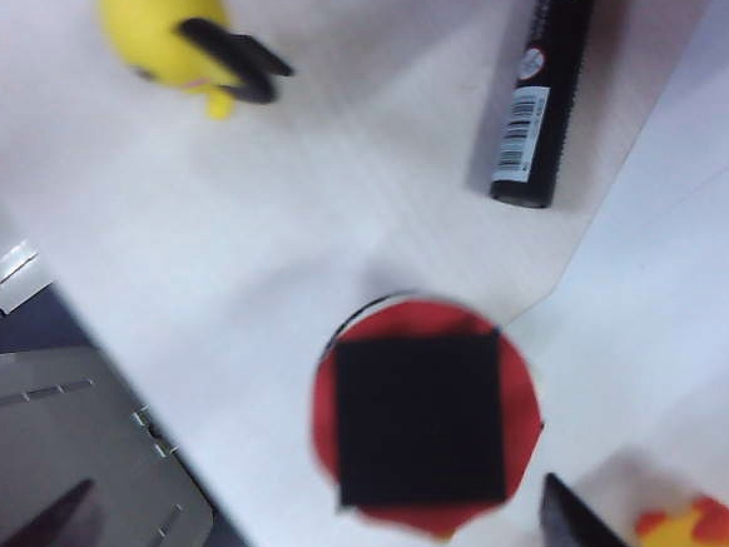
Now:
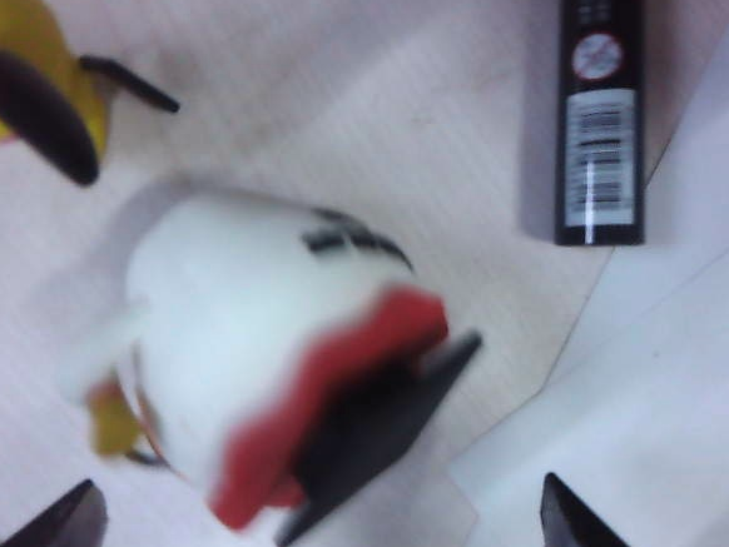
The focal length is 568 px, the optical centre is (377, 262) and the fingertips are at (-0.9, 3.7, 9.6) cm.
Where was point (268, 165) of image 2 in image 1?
[352, 118]
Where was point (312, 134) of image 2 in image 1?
[386, 95]
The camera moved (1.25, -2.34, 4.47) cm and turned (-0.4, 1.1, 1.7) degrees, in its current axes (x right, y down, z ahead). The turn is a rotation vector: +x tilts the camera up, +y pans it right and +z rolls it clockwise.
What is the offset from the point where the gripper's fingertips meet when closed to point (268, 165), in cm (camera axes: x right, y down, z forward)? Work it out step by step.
Same point in image 1: (352, 118)
Lens distortion: small
Without the rotation = (352, 118) rotated by (0.4, -1.1, -1.7) degrees = (337, 115)
Disparity in x = 337 − 268 = 69 px
Pixels from centre = 337 − 377 = -40 px
Depth = (focal length × move right − pixels from centre × move ahead) / disparity = (568 × 1.25 − (-40) × 4.47) / 69 = (710 − (-178.8)) / 69 = 888.8 / 69 = 12.9 cm
Right of the camera = (x − centre x) × depth / focal length = (268 − 377) × 12.9 / 568 = -2.5 cm
Down from the camera = (y − centre y) × depth / focal length = (165 − 262) × 12.9 / 568 = -2.2 cm
Offset = (right, down, depth) − fingertips = (-2.5, -2.2, 12.9) − (-0.9, 3.7, 9.6) = (-1.6, -5.9, 3.3) cm
Between the fingers? no
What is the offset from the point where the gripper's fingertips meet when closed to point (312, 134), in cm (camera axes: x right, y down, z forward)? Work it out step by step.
Same point in image 1: (386, 95)
Lens distortion: small
Without the rotation = (386, 95) rotated by (0.4, -1.1, -1.7) degrees = (370, 91)
Disparity in x = 370 − 312 = 58 px
Pixels from centre = 370 − 377 = -7 px
Depth = (focal length × move right − pixels from centre × move ahead) / disparity = (568 × 1.25 − (-7) × 4.47) / 58 = (710 − (-31.29)) / 58 = 741.29 / 58 = 12.8 cm
Right of the camera = (x − centre x) × depth / focal length = (312 − 377) × 12.8 / 568 = -1.5 cm
Down from the camera = (y − centre y) × depth / focal length = (134 − 262) × 12.8 / 568 = -2.9 cm
Offset = (right, down, depth) − fingertips = (-1.5, -2.9, 12.8) − (-0.9, 3.7, 9.6) = (-0.6, -6.6, 3.2) cm
Between the fingers? no
